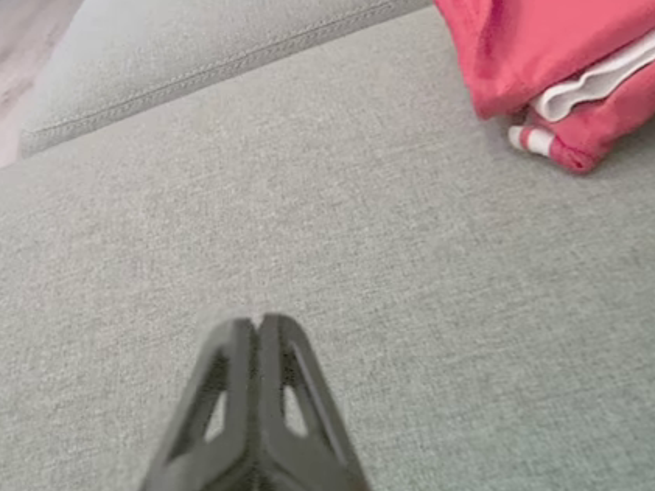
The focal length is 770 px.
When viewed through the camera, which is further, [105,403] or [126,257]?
[126,257]

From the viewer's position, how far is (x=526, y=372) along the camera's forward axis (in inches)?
7.85

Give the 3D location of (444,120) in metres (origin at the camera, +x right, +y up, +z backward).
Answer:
(0.045, 0.049, -0.311)

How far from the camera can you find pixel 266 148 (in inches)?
13.34

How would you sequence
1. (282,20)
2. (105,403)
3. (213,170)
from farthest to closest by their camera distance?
(282,20) → (213,170) → (105,403)

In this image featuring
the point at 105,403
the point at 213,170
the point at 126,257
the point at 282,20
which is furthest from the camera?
the point at 282,20

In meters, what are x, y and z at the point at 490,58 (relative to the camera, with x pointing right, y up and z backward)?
(0.059, 0.068, -0.290)

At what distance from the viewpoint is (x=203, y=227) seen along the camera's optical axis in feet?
0.977

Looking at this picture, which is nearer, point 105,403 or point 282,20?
point 105,403

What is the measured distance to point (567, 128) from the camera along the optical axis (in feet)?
0.843

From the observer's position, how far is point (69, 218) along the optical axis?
1.120ft

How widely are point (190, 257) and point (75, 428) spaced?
80 mm

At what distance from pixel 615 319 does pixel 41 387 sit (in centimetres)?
17.6

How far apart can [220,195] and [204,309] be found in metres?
0.075

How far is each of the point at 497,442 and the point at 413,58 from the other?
9.42 inches

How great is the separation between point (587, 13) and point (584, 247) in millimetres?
93

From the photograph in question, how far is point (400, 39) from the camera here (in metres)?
0.412

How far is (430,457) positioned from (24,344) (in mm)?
159

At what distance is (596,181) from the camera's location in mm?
252

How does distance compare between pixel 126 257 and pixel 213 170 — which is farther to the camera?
pixel 213 170

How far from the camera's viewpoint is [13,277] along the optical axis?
0.311m

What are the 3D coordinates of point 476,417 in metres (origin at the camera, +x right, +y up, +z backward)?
(0.037, -0.043, -0.193)

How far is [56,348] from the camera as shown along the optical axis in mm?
260
